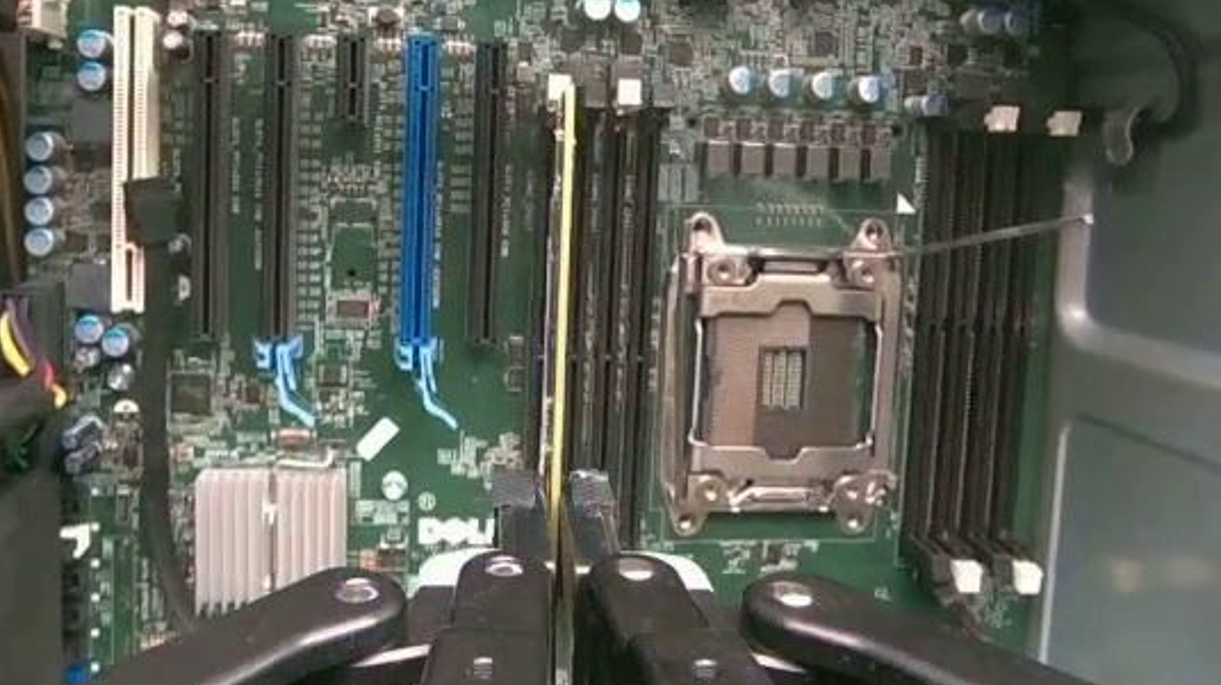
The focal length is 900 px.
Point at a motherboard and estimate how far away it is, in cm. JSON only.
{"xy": [723, 89], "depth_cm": 27.4}
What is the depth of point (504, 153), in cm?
27.1
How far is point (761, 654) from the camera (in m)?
0.096
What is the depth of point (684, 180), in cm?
27.8
